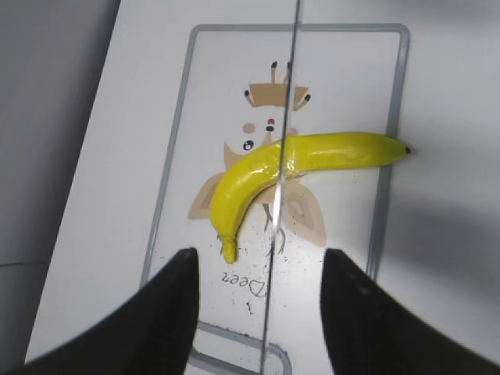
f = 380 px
Q: Which direction and how far sideways to align the fingertips with the blade? [inches]
A: right 1.4
Q: Estimate the left/right move needed to align the gripper with the banana. [inches]
A: right 2.7
Q: In the robot's wrist image, does the tool tip move up or down to aim at the blade?
A: up
Q: How much more forward travel do the fingers need to be level with the banana? [inches]
A: 8.1
